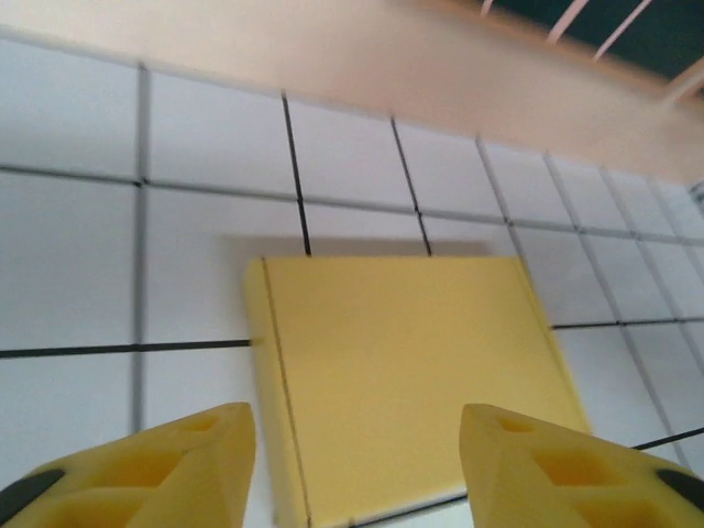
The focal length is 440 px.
(1) Determine whether point (92, 122) is positioned at a distance of less than 6 inches from the camera.
a: No
b: Yes
Solution: a: No
(2) I want to know how far point (494, 331) is from the camera.
a: 27.2 inches
b: 17.4 inches
c: 11.1 inches
Solution: c: 11.1 inches
(3) Distance from point (494, 331) to point (179, 206)?
a: 2.2 inches
b: 8.3 inches
c: 4.3 inches
d: 16.3 inches
Solution: b: 8.3 inches
(4) I need the depth offset of point (659, 98) relative to point (179, 206), please.
a: 6.6 inches
b: 0.8 inches
c: 3.3 inches
d: 1.6 inches
Solution: a: 6.6 inches
(5) Estimate depth: point (208, 487).
a: 1.3 inches
b: 0.3 inches
c: 0.6 inches
d: 2.6 inches
Solution: d: 2.6 inches
